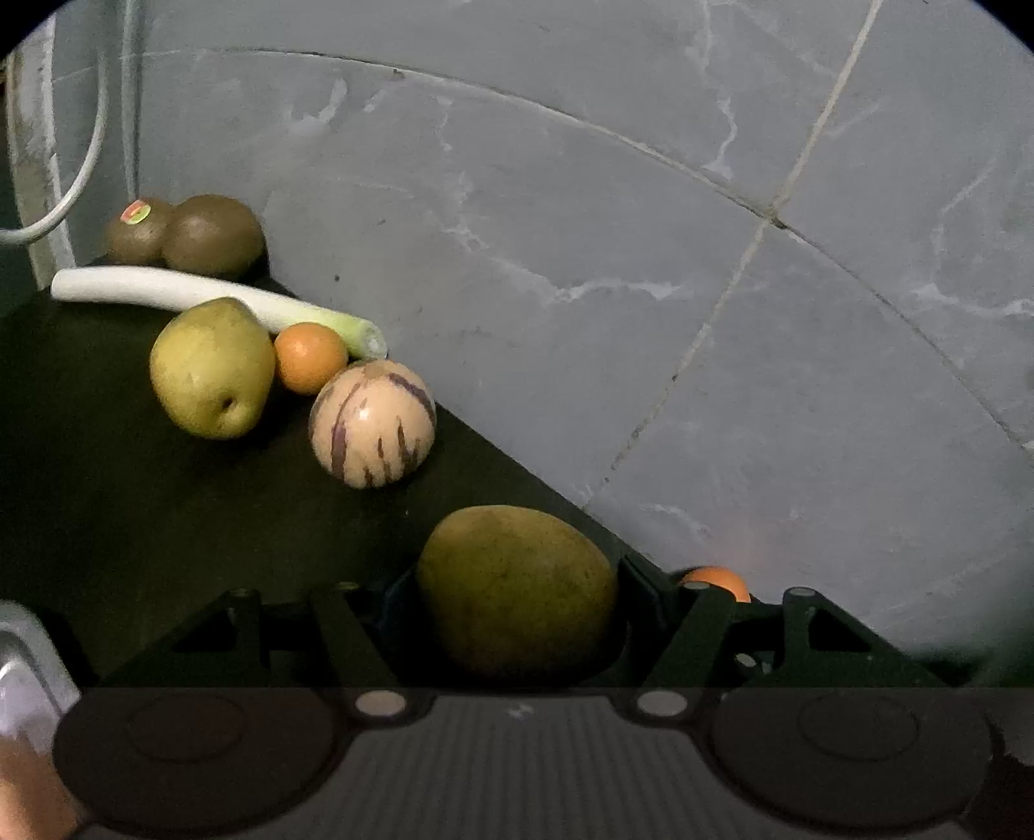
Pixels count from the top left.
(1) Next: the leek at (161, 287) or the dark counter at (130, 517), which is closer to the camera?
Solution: The dark counter is closer to the camera.
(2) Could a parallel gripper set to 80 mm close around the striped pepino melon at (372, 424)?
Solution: Yes.
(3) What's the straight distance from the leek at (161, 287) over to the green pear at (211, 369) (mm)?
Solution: The distance is about 116 mm.
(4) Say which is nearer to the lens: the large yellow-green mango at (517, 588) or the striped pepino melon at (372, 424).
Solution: It's the large yellow-green mango.
